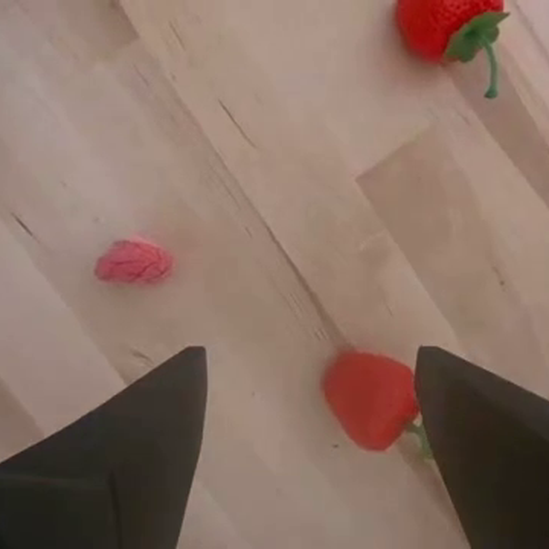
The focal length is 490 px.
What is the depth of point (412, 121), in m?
0.236
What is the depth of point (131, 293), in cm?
22.0
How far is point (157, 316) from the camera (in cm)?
22.3
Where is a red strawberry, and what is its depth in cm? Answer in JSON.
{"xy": [369, 400], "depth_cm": 21.1}
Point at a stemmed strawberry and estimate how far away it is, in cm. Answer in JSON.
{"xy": [450, 25], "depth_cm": 20.3}
